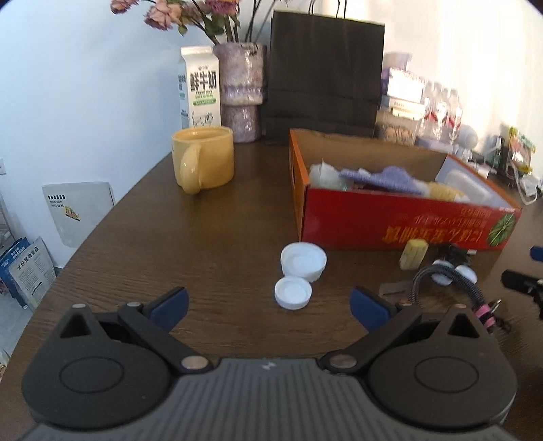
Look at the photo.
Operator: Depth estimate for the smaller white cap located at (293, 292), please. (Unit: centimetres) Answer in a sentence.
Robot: Along the camera's viewing axis, the smaller white cap located at (293, 292) is 20.0 centimetres out.
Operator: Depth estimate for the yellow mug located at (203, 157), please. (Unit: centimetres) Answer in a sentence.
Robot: Along the camera's viewing axis, the yellow mug located at (203, 157) is 33.6 centimetres out.
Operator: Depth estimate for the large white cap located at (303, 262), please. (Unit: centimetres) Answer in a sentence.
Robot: Along the camera's viewing axis, the large white cap located at (303, 262) is 22.2 centimetres out.
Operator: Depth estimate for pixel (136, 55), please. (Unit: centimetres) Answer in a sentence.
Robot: Along the camera's viewing axis, pixel (136, 55) is 53.2 centimetres out.
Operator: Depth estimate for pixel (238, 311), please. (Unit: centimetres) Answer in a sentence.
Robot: Along the camera's viewing axis, pixel (238, 311) is 19.5 centimetres out.
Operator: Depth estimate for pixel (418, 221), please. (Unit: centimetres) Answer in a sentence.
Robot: Along the camera's viewing axis, pixel (418, 221) is 23.4 centimetres out.
